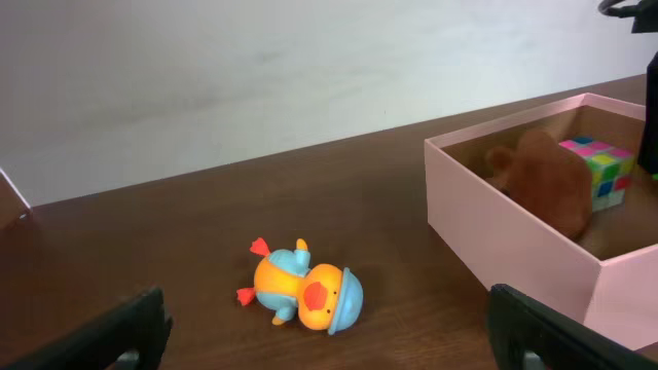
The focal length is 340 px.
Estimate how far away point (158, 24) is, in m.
0.499
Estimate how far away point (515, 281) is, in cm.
24.5
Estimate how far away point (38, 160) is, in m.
0.577
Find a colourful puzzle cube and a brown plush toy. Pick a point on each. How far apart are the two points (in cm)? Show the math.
Colourful puzzle cube: at (611, 160), depth: about 30.6 cm
Brown plush toy: at (542, 175), depth: about 27.9 cm
Offset across the image: about 8.3 cm
Depth offset = 30.6 - 27.9 = 2.7 cm
Distance = sqrt(offset across the image^2 + depth offset^2) = sqrt(8.3^2 + 2.7^2) = 8.7 cm
